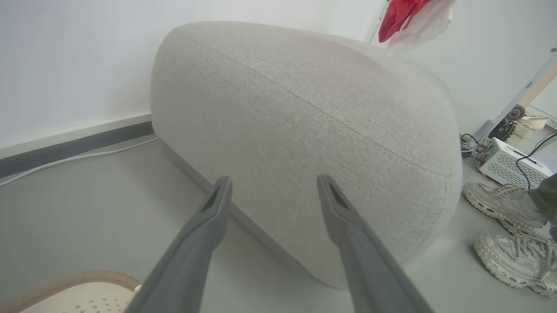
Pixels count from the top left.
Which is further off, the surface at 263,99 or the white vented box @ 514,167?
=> The white vented box @ 514,167.
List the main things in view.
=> A large light grey upholstered piece, a pair of worn shoes, a white vented box, cables, a red and white item, a perforated light-coloured object and two dark gripper fingers are in view.
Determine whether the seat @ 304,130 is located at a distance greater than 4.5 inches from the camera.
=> Yes.
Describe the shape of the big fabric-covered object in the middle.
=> Bulky and rounded, with soft curved edges
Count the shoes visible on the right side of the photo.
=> Two shoes
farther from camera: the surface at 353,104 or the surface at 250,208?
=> The surface at 250,208.
